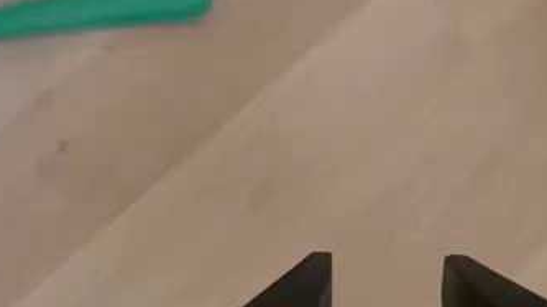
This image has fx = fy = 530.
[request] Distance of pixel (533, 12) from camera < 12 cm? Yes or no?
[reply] no
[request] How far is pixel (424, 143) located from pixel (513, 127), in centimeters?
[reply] 4.5 cm
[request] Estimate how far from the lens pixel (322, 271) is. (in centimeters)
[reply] 9.6 cm
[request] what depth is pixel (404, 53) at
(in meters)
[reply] 0.223 m
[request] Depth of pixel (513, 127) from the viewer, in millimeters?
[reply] 234 mm
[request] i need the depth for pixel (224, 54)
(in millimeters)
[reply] 211 mm
